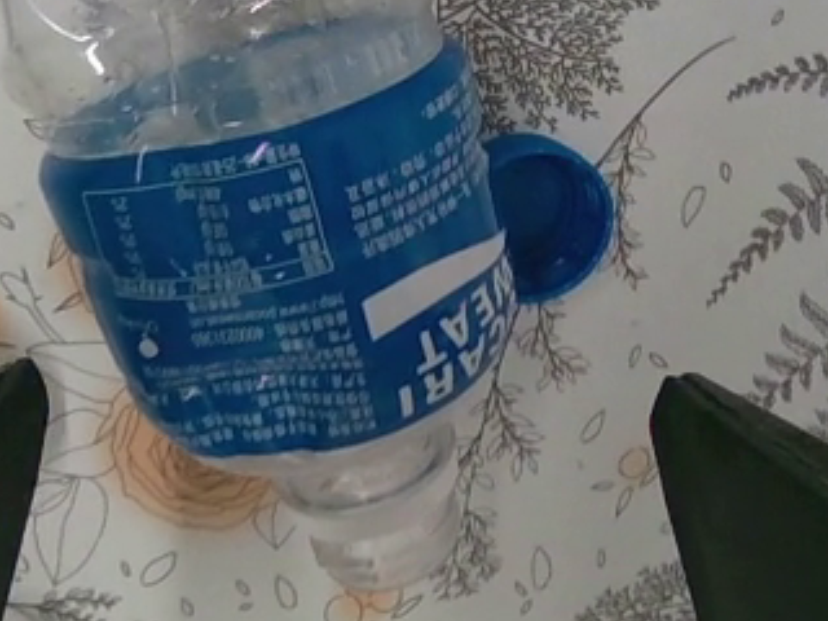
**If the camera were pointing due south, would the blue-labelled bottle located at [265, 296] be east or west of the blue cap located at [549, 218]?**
east

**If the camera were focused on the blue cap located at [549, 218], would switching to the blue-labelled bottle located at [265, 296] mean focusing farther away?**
no

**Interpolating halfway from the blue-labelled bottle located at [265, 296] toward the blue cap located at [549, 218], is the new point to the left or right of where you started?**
right

